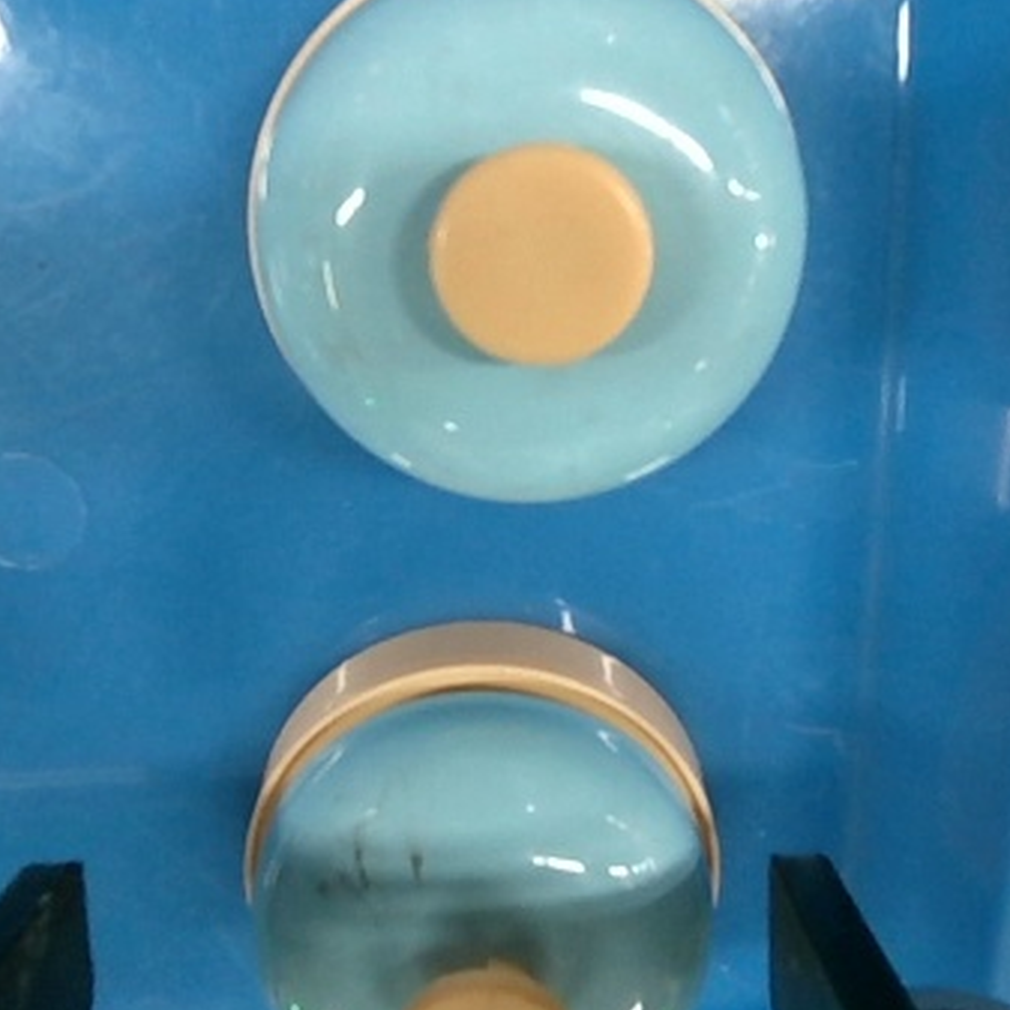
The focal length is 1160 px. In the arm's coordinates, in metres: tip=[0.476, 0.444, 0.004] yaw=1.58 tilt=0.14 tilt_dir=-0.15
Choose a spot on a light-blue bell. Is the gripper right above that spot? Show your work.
Light-blue bell: pixel (487, 918)
Where the gripper would land: (428, 879)
Error right in the picture: about 0.009 m
Error up in the picture: about 0.018 m (measured in the arm's xy plane; from this camera angle, the point appears below the landing spot)
Picture right, in the arm's axes = (cos(yaw), sin(yaw)) = (cos(1.58), sin(1.58)) = (-0.009, 1.000)
Picture up, in the arm's axes = (-sin(yaw), cos(yaw)) = (-1.000, -0.009)
Move = error right * picture right + error up * picture up = 0.009 * (-0.009, 1.000) + 0.018 * (-1.000, -0.009) = (-0.018, 0.009) m
New position = tip + move = (0.476, 0.444) + (-0.018, 0.009) = (0.458, 0.453) m
Distance to move = sqrt((-0.018)^2 + 0.009^2) = 0.02012 m
Lined up (within 0.02 m)? 0.02012 >= 0.02, so no
